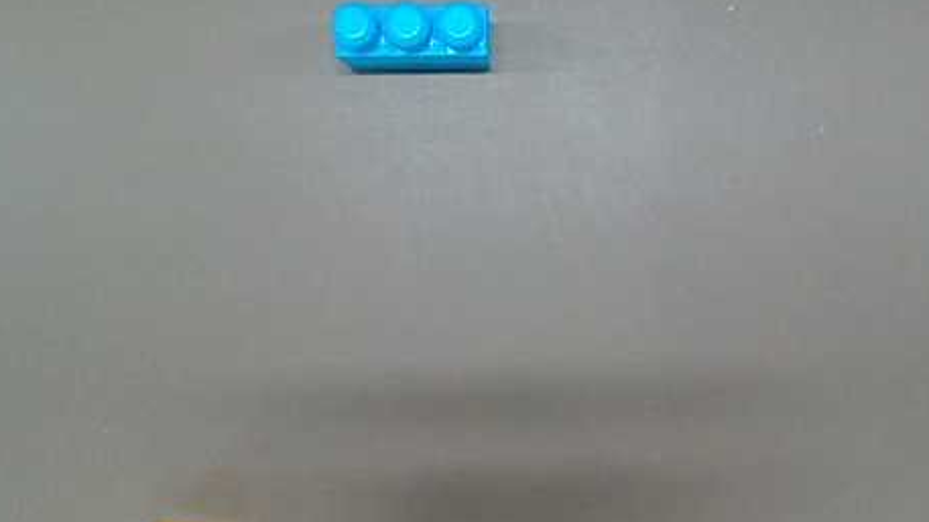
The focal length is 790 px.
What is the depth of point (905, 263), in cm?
54.1
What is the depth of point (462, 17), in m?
0.468
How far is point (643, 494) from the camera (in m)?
0.558
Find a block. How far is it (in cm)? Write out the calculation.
Position in the image: (405, 37)
Edges: (334, 35), (488, 35)
Size in pixels = 488 − 334 = 154 px
True size ≈ 9.2 cm
Depth = focal length × true size / size in pixels = 790 × 9.2 / 154 = 47.2 cm
